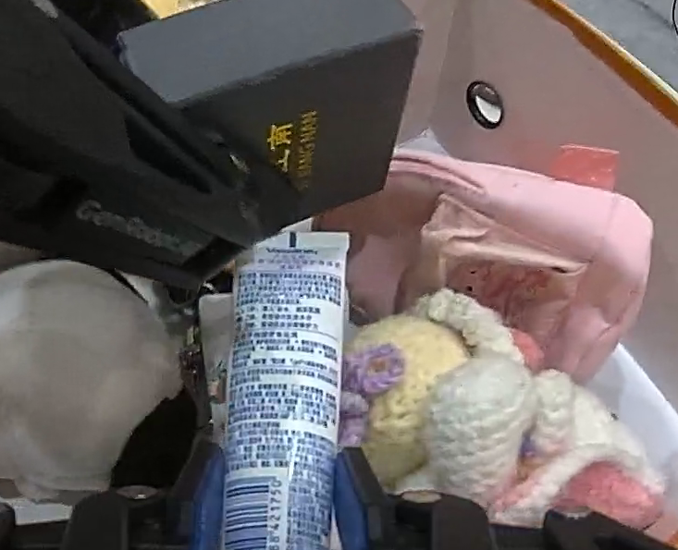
Operator: Can you see whether the crocheted bunny near x=488, y=405 or the white tube near x=283, y=414 is farther from the camera?
(A) the white tube
(B) the crocheted bunny
Robot: B
Operator: The spot at pixel x=595, y=92 — depth?
(A) 17.0cm
(B) 34.8cm
(C) 11.9cm
(D) 24.3cm
Robot: D
Operator: What distance is the spot at pixel x=81, y=287 from the camera at?
(A) 21.4cm
(B) 11.2cm
Robot: A
Operator: Along the viewing direction, how far away is the spot at pixel x=104, y=343?
(A) 20.1cm
(B) 34.4cm
Robot: A
Operator: Give me the depth of the spot at pixel x=326, y=148.
(A) 18.4cm
(B) 12.7cm
Robot: A
Operator: Which sits closer to the camera, the spot at pixel x=312, y=79 or the spot at pixel x=31, y=225, in this frame?
(A) the spot at pixel x=31, y=225
(B) the spot at pixel x=312, y=79
Robot: A
Operator: For this image, determine the depth of the spot at pixel x=605, y=24.
(A) 460.5cm
(B) 116.9cm
(C) 232.0cm
(D) 58.9cm
Robot: B
Operator: What's the distance between the spot at pixel x=104, y=343 and the spot at pixel x=326, y=148?
(A) 13.3cm
(B) 8.9cm
Robot: B
